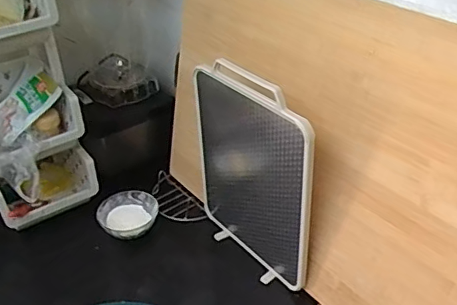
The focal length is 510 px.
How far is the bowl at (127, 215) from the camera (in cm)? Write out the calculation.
Edges: (95, 214), (158, 214)
Actual size: about 12.9 cm
Size in the image = 158 - 95 = 63 px
Depth = focal length * actual size / size in the image = 510 * 12.9 / 63 = 104.4 cm
